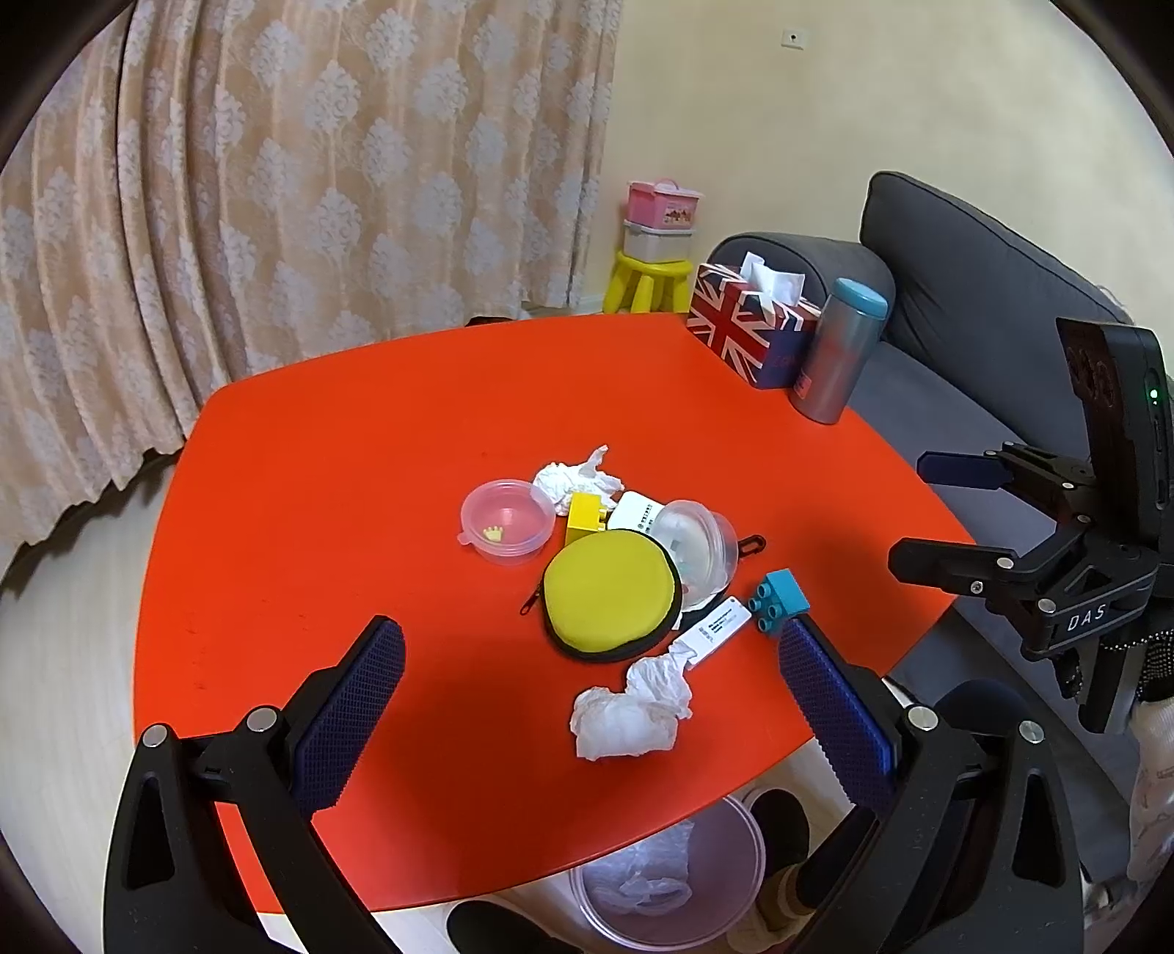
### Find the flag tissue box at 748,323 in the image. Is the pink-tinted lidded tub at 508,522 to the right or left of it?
Left.

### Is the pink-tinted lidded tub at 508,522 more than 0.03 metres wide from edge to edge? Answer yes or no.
Yes.

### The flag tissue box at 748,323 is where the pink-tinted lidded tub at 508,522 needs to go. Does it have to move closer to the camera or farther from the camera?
Farther.

